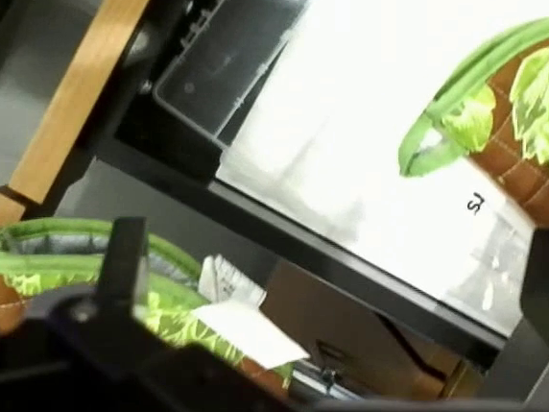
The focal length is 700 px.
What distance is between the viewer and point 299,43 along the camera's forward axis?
0.387 metres

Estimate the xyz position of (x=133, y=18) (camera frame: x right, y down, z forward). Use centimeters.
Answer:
(-6.5, -8.7, 32.0)

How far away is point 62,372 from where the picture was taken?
10.9cm

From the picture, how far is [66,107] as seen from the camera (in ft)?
1.066

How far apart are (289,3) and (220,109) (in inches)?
2.87

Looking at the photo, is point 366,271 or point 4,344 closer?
point 4,344

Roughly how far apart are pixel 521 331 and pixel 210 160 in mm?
179

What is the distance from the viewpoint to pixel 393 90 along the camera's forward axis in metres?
0.384

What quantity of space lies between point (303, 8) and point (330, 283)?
0.156m

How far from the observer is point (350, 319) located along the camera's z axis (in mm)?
454

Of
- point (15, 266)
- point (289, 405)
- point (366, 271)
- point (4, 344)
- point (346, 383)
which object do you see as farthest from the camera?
point (346, 383)

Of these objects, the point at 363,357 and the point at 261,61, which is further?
the point at 363,357

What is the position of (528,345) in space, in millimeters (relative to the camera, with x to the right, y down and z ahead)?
(110, 60, 321)

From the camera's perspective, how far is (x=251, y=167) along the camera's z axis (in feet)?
1.255

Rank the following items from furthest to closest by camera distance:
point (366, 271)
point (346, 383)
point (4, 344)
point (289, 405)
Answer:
point (346, 383), point (366, 271), point (4, 344), point (289, 405)

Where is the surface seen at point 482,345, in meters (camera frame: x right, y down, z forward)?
(0.107, 0.072, 0.380)

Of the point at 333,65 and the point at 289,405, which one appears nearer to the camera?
the point at 289,405

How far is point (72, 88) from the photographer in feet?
1.062

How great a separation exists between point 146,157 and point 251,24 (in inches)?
4.35

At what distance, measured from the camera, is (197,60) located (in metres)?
0.403

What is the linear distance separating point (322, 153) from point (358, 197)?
3.1 cm

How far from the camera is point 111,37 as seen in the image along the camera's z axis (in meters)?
0.322

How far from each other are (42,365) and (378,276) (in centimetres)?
29.0
